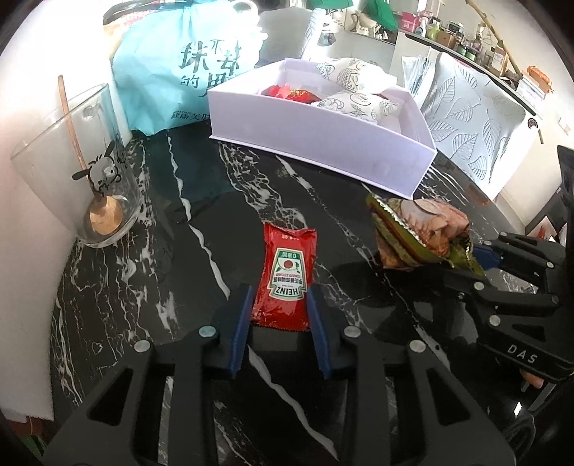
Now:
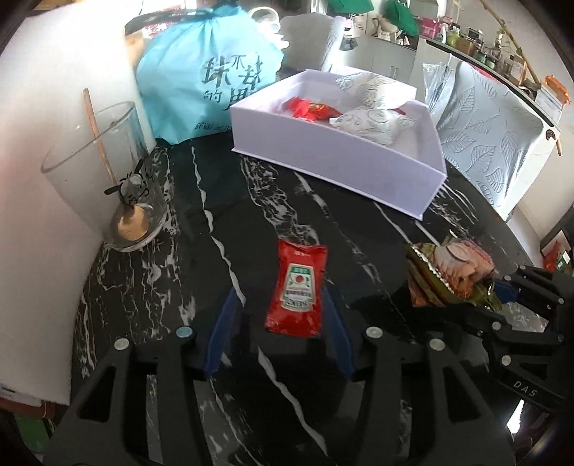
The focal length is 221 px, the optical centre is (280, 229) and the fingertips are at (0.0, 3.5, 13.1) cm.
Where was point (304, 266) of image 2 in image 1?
[293, 251]
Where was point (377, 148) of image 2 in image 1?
[363, 125]
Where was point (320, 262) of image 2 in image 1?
[310, 246]
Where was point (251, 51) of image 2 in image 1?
[230, 36]
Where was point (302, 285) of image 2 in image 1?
[292, 271]
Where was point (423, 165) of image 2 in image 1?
[410, 140]
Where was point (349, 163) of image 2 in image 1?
[334, 142]
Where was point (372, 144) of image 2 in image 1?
[358, 121]
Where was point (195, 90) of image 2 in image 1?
[171, 75]
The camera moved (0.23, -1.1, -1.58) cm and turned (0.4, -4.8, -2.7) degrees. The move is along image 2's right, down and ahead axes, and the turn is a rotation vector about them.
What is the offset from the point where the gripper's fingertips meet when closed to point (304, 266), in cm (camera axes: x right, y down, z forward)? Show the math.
In image 1: (293, 251)
Lens distortion: too large to triangulate
Depth by eye ≈ 15.7 cm
Right of the camera = (x - centre x) * depth / focal length = (304 - 280) * 15.7 / 221 = 1.7 cm
Down from the camera = (y - centre y) * depth / focal length = (266 - 229) * 15.7 / 221 = 2.6 cm
From the fingertips = (right, down, depth) - fingertips = (1.7, 2.6, 15.7) - (0.0, 3.5, 13.1) = (1.7, -0.9, 2.6) cm
Would closing now pinch that exact spot? no
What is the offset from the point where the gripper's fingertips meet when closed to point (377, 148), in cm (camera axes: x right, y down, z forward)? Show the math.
In image 1: (363, 125)
Lens distortion: too large to triangulate
Depth by eye ≈ 16.5 cm
Right of the camera ≈ 8.2 cm
Down from the camera ≈ -6.9 cm
From the fingertips = (right, down, depth) - fingertips = (8.2, -6.9, 16.5) - (0.0, 3.5, 13.1) = (8.2, -10.4, 3.4) cm
Would closing now pinch that exact spot? no
